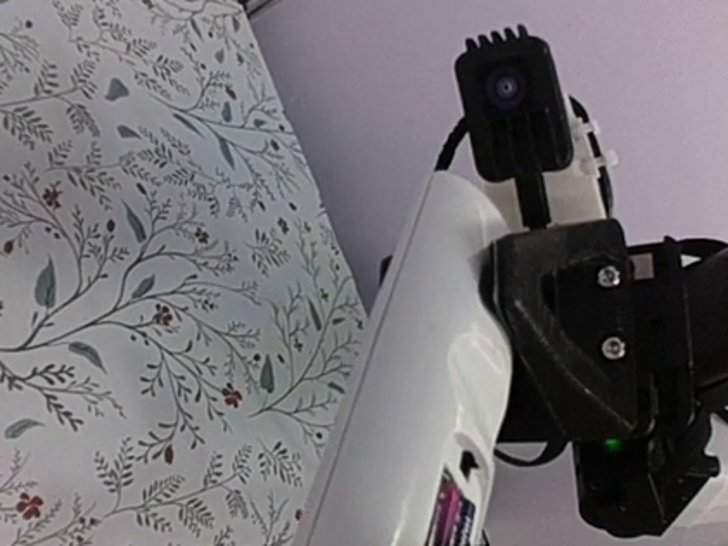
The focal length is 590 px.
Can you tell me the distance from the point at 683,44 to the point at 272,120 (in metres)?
0.47

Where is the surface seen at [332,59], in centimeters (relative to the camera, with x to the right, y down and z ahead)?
(-3.9, -27.1, 71.6)

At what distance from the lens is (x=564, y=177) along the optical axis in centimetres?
21.0

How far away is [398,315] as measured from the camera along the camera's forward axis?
107 mm

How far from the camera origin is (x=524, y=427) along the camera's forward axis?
17.4 centimetres

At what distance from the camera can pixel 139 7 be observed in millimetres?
482

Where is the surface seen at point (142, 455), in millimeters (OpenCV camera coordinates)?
(-127, 105, 312)

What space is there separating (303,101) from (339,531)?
706 mm

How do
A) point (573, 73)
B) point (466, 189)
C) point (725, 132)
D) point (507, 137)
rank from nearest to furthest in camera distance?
1. point (466, 189)
2. point (507, 137)
3. point (725, 132)
4. point (573, 73)

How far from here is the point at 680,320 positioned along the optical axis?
169 mm

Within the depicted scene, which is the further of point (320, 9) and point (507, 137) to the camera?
point (320, 9)

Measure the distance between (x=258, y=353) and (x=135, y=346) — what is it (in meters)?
0.12

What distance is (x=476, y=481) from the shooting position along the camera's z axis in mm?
102

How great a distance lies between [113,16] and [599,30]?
19.76 inches

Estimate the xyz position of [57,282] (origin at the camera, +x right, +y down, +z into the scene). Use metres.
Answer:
(-0.175, 0.005, 0.307)

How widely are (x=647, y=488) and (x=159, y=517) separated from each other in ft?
0.86

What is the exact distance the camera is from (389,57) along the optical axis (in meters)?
0.69

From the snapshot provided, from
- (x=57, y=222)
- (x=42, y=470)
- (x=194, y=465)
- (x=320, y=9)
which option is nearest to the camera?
(x=42, y=470)

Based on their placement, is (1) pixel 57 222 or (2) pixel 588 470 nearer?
(2) pixel 588 470

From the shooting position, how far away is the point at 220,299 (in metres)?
0.43

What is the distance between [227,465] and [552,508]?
0.45 metres

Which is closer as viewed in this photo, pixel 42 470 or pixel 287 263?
pixel 42 470

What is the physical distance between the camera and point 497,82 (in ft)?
0.65
